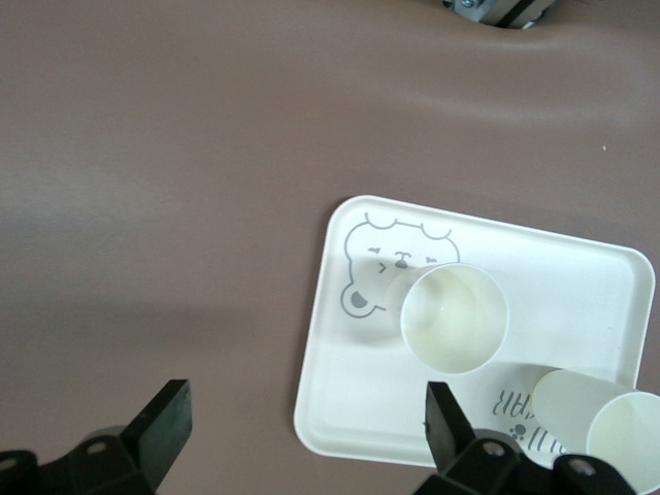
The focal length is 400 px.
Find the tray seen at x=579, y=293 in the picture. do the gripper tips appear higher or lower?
lower

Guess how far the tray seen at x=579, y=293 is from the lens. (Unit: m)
0.366

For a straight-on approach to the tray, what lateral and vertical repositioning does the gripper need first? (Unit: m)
0.237 to the right and 0.006 up

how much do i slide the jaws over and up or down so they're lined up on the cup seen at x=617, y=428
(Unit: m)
0.242 to the right and 0.095 down

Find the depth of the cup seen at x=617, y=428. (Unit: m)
0.323

